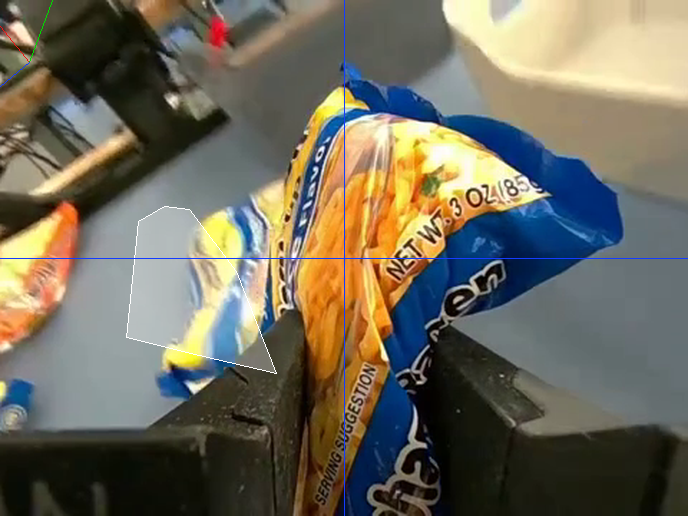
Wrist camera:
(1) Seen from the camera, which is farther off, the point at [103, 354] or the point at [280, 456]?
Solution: the point at [103, 354]
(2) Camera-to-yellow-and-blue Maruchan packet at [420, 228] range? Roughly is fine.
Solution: 8 centimetres
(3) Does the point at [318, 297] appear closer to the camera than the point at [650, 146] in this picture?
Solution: yes
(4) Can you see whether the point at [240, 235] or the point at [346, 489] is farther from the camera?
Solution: the point at [240, 235]
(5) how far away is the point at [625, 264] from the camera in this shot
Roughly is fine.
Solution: 19 centimetres
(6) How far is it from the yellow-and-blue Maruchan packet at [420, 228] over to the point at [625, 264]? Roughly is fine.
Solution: 15 centimetres
